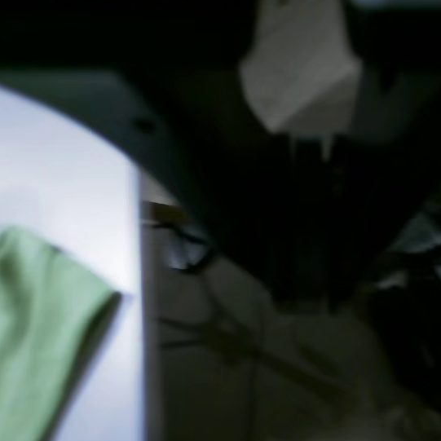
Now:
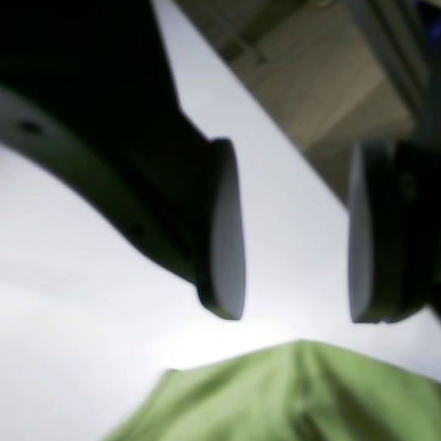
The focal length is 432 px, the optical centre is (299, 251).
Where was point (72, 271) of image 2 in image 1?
out of view
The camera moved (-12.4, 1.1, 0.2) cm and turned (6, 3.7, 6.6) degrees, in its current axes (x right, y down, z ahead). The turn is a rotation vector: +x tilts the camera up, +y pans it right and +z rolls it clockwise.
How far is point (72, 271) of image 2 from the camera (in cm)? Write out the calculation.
Match in image 1: out of view, so can't triangulate
Depth ≈ 36.6 cm
